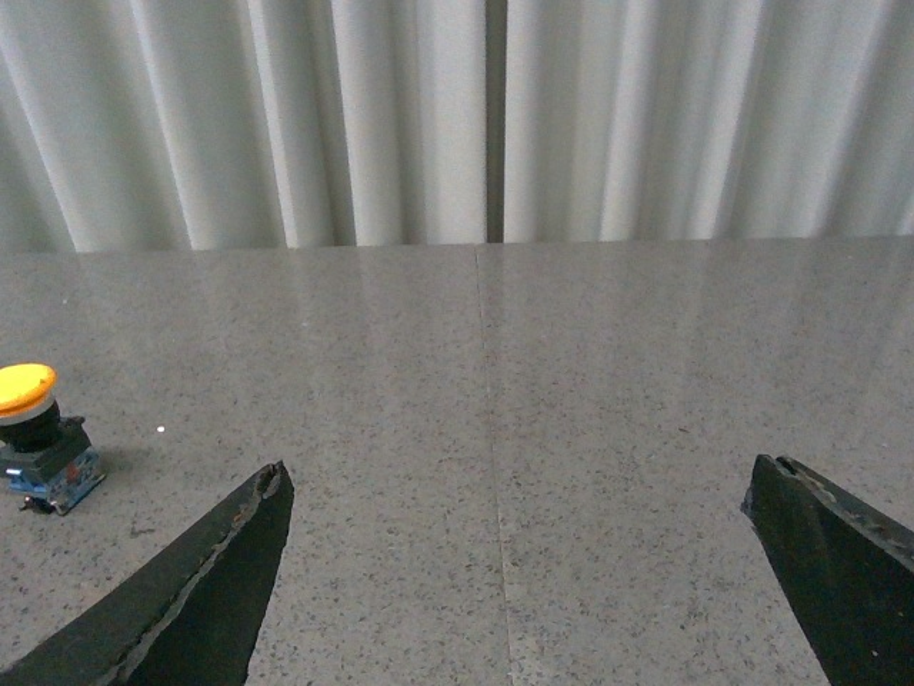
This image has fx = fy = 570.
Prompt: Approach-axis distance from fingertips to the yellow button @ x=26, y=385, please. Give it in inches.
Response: 6.4

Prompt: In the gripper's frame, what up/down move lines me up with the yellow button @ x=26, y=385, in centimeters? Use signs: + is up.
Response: -9.0

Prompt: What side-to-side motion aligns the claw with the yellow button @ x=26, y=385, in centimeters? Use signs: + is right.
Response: -22.8

